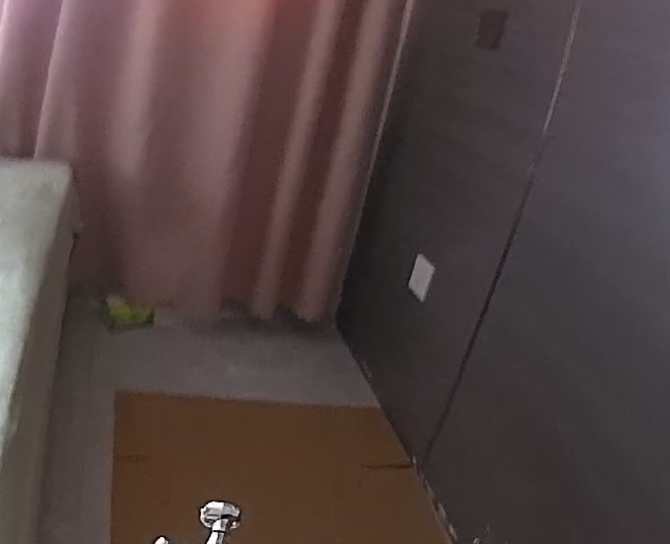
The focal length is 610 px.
est. distance point (x=379, y=380) to point (x=584, y=50) (cm): 98.0
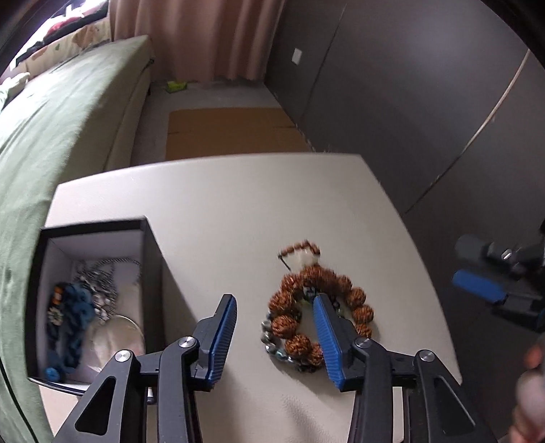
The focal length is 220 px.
est. distance point (x=282, y=163) to point (x=329, y=152) (cm): 73.5
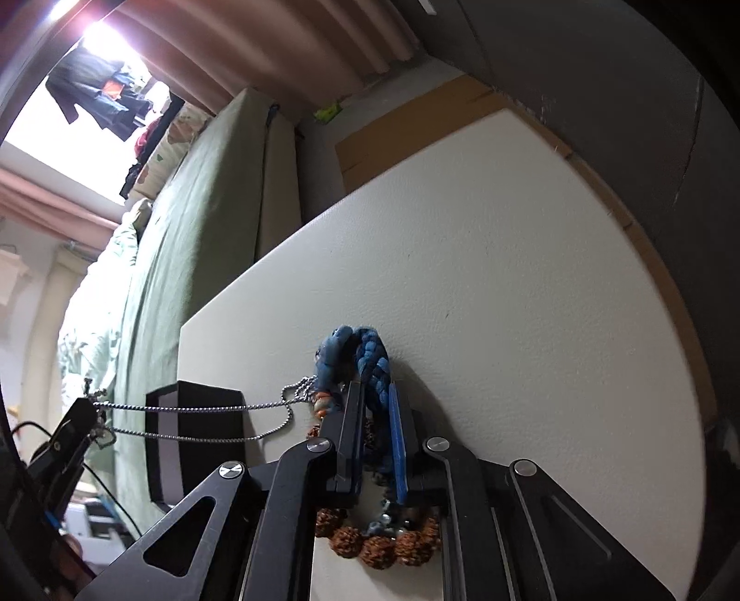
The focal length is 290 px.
est. distance point (x=578, y=476) to point (x=291, y=472) (cm): 11.3
